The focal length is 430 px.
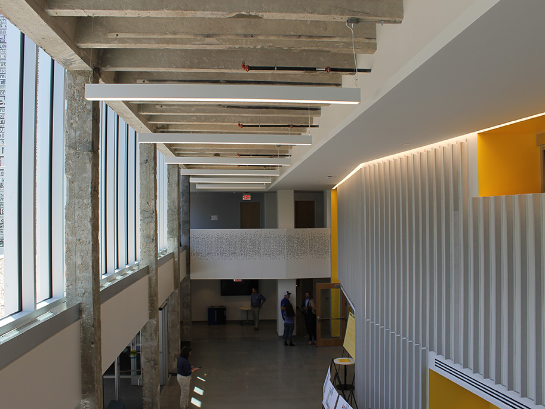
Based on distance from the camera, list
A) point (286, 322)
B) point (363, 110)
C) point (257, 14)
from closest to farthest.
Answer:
point (257, 14) < point (363, 110) < point (286, 322)

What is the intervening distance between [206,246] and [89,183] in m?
8.41

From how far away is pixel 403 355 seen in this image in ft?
18.5

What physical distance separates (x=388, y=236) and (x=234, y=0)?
14.0ft

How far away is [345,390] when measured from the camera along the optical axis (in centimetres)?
851

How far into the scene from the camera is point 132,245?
22.6 ft

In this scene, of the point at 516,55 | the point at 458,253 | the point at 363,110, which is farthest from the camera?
the point at 458,253

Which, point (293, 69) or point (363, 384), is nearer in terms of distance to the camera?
point (293, 69)

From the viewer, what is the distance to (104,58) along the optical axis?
395 centimetres

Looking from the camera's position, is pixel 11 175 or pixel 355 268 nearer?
pixel 11 175

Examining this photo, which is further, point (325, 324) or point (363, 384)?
point (325, 324)

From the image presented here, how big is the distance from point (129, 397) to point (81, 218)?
529 cm

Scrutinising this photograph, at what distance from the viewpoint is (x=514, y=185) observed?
171 inches

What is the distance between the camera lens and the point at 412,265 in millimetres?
5502

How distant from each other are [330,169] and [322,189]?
206 inches

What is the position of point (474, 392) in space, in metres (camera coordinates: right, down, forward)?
(1.95, 1.82, 4.17)

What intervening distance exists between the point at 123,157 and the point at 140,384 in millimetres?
4391

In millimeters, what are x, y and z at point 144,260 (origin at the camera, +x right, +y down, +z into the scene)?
(-2061, 901, 6867)

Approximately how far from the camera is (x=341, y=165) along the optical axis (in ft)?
22.7

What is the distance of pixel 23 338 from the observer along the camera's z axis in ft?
9.09

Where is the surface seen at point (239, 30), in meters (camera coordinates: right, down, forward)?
(-0.25, -1.32, 3.25)

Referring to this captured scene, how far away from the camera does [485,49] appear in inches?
83.5

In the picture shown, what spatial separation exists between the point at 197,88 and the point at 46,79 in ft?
6.05
